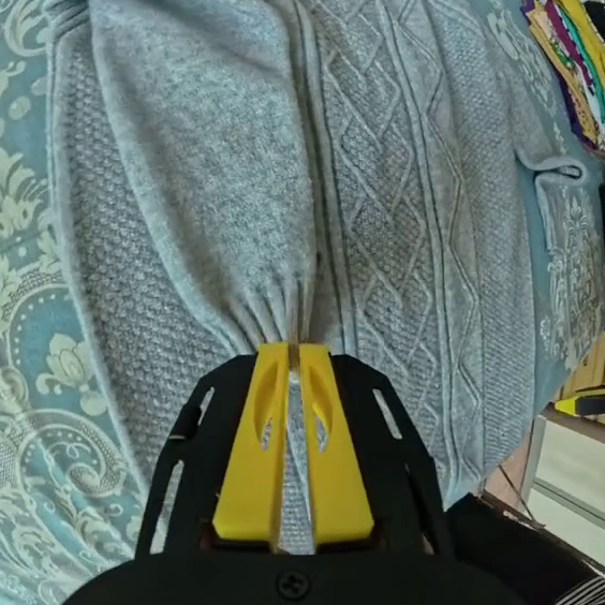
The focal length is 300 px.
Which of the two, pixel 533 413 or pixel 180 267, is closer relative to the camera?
pixel 180 267

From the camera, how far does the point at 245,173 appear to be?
168 mm

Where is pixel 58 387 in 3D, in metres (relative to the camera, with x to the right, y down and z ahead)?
(-0.146, 0.044, 0.138)

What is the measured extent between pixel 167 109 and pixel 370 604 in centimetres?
22.0

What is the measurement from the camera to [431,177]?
8.82 inches

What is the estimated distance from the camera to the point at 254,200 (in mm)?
171

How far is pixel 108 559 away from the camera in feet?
0.466

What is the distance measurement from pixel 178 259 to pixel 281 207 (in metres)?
0.066

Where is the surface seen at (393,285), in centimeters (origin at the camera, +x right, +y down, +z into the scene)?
(6.6, -1.3, 21.5)

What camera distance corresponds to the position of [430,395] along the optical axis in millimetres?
242

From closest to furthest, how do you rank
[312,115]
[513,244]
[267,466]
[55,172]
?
[267,466] → [55,172] → [312,115] → [513,244]

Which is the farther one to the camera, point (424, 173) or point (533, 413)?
point (533, 413)

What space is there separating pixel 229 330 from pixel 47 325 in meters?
0.110

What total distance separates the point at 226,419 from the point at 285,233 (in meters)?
0.121

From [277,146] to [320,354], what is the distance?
13.1cm

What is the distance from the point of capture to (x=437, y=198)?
22.8 cm

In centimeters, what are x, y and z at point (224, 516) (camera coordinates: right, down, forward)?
(-1.8, 4.8, 5.5)

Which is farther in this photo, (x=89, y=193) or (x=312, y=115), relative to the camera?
(x=312, y=115)

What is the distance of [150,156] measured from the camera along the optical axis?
14.4 centimetres

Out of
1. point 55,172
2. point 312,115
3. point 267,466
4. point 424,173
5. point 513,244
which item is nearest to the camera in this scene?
point 267,466

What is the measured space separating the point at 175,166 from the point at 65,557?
288mm

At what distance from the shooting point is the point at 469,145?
0.793 feet

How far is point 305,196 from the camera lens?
18.0 centimetres
